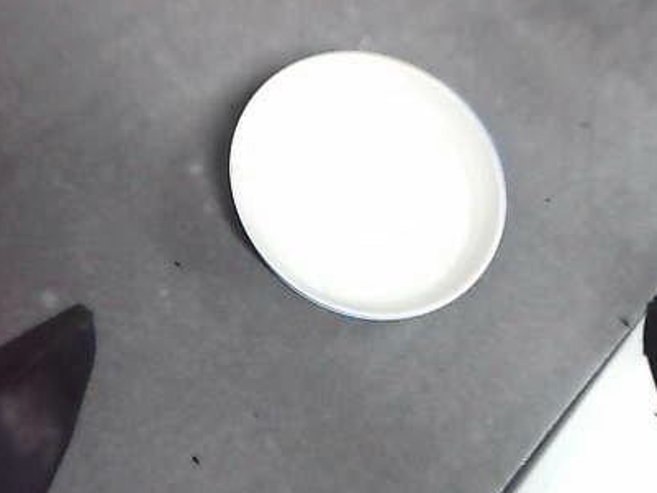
(1) need width of the white plate at (366, 171)
Report lengths in centimeters.
Solution: Roughly 20 cm.
(2) In this picture, how far from the camera is the white plate at (366, 171) in centimeters?
Solution: Roughly 55 cm.
